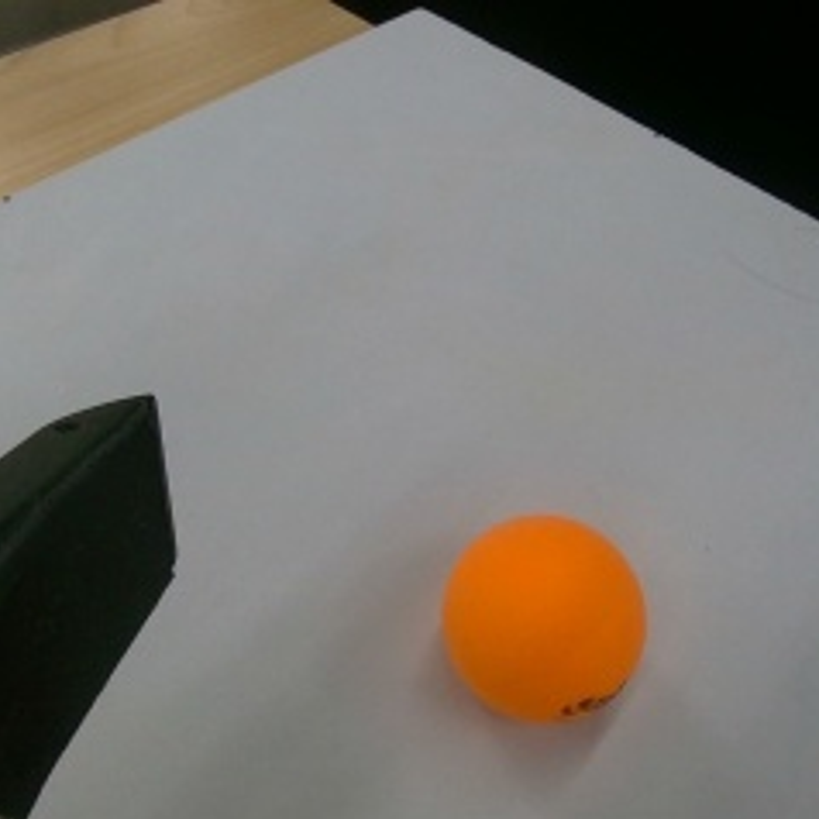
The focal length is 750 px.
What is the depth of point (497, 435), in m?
0.199
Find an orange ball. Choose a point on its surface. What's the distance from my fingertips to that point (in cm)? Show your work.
Where the fingertips would meet: at (517, 426), depth ≈ 11.2 cm
Orange ball: at (545, 593), depth ≈ 13.6 cm
Forward = object depth − fingertip depth = 13.6 − 11.2 = 2.4 cm
Right of the fingertips ≈ 0.7 cm
Down from the fingertips ≈ 3.1 cm
Distance = √(forward² + right² + down²) = √(2.4² + 0.7² + 3.1²) = 4.0 cm
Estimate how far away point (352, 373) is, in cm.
20.5
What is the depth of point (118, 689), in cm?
14.9
